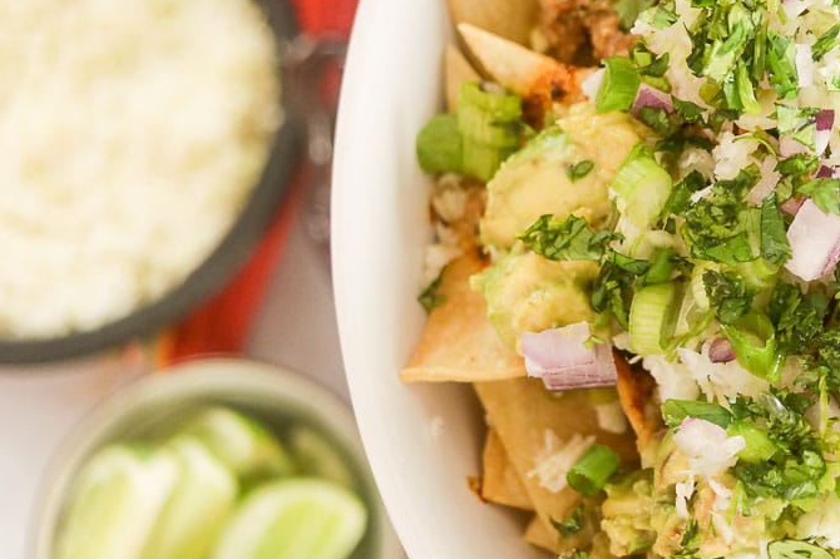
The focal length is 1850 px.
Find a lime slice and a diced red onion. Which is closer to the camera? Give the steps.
Lime slice: at (107, 534), depth ≈ 46.7 cm
Diced red onion: at (567, 357), depth ≈ 35.3 cm
Comparison: 35.3 < 46.7
Closer: diced red onion
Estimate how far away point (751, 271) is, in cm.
34.0
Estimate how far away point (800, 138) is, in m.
0.334
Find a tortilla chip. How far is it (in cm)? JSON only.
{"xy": [533, 445], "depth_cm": 37.5}
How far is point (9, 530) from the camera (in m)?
0.502
